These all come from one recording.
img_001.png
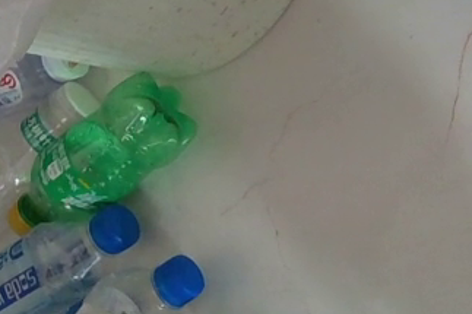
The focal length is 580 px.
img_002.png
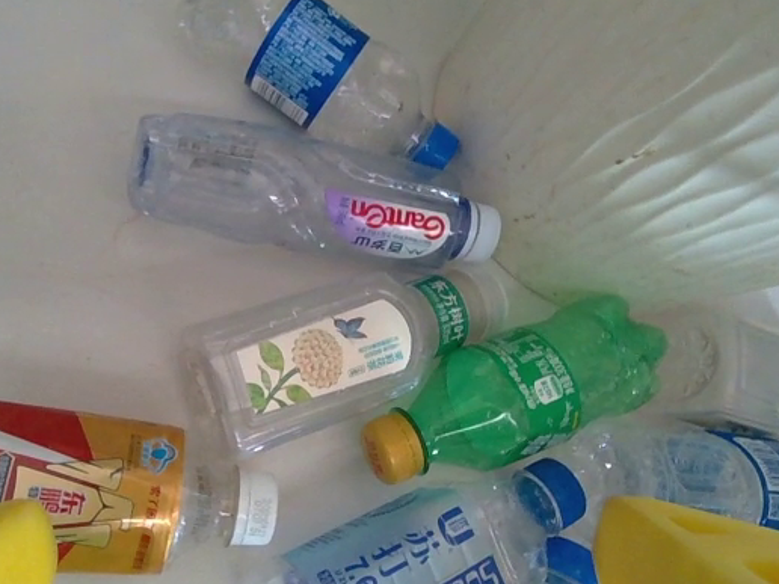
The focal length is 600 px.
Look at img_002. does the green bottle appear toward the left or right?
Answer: right
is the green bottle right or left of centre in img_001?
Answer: left
